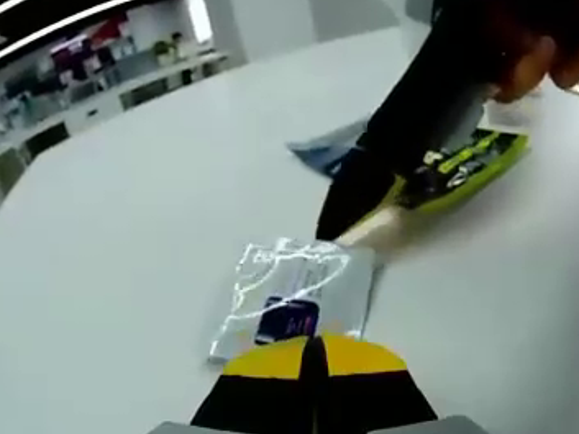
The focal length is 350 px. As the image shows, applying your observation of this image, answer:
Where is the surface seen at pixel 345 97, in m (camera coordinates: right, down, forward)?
(0.070, -0.149, 0.413)

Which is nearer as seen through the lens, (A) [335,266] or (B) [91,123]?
(A) [335,266]

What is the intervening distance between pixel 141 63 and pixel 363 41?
3.405m

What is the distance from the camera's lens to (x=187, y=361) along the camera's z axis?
0.444 feet

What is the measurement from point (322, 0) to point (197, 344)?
399.8 centimetres

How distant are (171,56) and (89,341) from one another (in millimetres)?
4674

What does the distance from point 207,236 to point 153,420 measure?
0.125 metres

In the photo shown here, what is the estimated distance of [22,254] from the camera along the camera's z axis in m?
0.262

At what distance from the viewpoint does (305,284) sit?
0.153 metres

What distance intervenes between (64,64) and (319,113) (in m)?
5.115

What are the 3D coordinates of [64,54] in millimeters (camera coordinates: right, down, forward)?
(-3244, -2180, 3778)

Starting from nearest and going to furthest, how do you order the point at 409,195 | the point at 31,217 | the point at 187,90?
1. the point at 409,195
2. the point at 31,217
3. the point at 187,90

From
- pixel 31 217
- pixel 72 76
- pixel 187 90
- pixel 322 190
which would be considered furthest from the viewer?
pixel 72 76

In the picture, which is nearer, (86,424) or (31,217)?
(86,424)

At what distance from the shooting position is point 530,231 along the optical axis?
14.2 cm

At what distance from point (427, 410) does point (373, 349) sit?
3.0cm

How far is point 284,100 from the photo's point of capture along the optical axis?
0.467 metres

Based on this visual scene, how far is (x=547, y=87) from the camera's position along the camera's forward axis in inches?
11.60

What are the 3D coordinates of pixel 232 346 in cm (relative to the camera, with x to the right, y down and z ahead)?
(-2.4, 5.3, 13.5)

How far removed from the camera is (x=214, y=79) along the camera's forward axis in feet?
2.936

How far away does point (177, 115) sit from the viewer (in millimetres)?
584

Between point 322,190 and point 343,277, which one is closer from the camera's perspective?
point 343,277

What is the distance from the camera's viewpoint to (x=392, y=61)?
55.5 centimetres
